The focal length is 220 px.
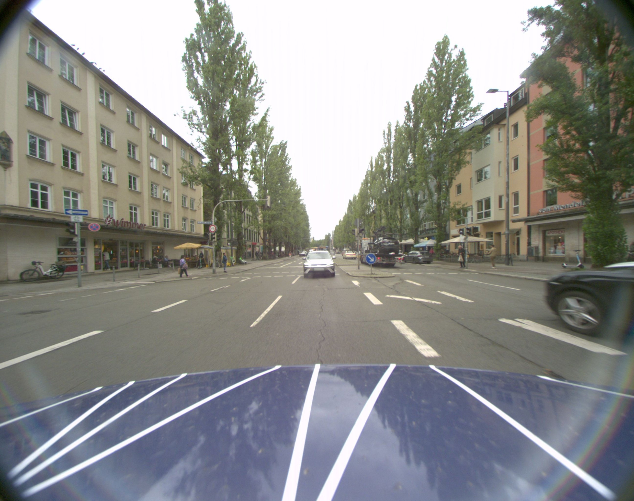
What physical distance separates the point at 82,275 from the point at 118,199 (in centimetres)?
696

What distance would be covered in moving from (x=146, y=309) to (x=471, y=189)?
3732 centimetres

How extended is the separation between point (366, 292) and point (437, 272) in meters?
9.19

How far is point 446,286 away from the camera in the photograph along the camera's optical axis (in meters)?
9.37

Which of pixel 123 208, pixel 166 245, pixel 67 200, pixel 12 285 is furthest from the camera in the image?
pixel 166 245

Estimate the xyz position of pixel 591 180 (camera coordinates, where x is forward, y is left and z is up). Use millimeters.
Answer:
(12126, -14883, 3928)

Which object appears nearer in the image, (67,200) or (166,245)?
(67,200)

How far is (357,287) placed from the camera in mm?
9512

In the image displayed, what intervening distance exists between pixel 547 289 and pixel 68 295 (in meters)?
19.9

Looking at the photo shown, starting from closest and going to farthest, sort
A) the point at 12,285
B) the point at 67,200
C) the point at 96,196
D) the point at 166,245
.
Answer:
the point at 12,285 < the point at 67,200 < the point at 96,196 < the point at 166,245

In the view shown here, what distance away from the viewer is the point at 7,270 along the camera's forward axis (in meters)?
12.3

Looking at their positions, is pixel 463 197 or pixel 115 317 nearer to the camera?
pixel 115 317

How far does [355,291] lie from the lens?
28.0 feet

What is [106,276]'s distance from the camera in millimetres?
16618

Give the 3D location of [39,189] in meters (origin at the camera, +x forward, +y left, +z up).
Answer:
(13.90, 17.43, 3.93)

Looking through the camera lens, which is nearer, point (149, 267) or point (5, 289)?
point (5, 289)

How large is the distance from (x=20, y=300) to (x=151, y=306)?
628 cm

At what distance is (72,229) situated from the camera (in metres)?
14.4

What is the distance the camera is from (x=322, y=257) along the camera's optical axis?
14908 millimetres

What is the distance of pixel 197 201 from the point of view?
104 feet

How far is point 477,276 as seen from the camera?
42.6 feet

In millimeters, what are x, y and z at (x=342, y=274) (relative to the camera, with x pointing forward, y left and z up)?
(14766, -1587, -1392)

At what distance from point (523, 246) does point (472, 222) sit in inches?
346
